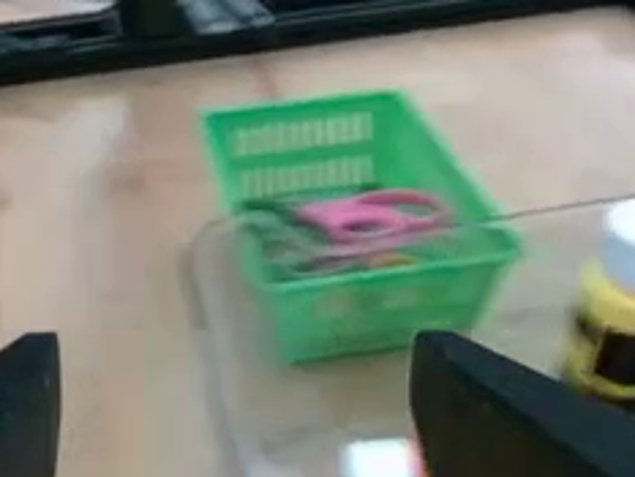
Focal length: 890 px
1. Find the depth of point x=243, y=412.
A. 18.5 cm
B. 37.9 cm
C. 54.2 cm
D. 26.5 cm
B
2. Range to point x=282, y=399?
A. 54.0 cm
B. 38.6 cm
B
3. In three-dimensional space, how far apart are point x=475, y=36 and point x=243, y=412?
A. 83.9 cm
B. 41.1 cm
B
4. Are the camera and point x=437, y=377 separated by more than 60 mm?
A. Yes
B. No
A
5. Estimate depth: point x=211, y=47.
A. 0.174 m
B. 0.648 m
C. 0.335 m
B
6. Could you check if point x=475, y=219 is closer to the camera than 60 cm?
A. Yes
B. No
A
